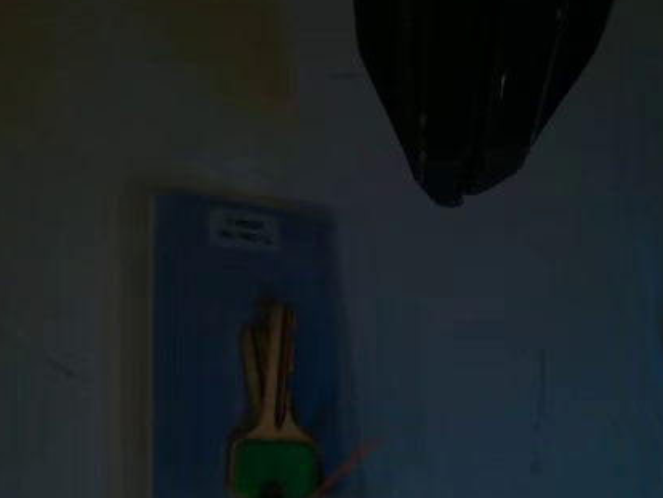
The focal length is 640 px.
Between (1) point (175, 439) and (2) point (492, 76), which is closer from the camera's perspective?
(2) point (492, 76)

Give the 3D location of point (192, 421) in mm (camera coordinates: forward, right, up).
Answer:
(164, -33, -42)

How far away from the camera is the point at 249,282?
0.595 ft

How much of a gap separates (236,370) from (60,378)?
0.041 meters

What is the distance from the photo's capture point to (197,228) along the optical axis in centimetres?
18.2

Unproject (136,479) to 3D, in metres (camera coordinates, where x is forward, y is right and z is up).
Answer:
(0.155, -0.045, -0.053)

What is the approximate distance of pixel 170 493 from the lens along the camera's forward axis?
0.156 metres

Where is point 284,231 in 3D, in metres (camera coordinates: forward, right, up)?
(0.189, -0.013, 0.005)

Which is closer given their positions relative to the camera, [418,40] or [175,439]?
[418,40]

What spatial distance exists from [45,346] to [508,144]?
0.123 meters

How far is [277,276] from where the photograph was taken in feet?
0.605

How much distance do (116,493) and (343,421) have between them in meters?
0.058

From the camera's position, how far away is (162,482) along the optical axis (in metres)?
0.157

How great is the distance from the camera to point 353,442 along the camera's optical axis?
0.175 meters

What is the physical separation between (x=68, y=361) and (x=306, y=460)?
0.200 ft

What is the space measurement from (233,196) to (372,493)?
9.0 centimetres

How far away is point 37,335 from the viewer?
16.1cm

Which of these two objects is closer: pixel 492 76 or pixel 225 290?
pixel 492 76

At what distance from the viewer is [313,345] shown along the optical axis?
0.592 feet

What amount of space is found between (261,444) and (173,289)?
46 millimetres

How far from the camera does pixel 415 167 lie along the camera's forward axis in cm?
9.2
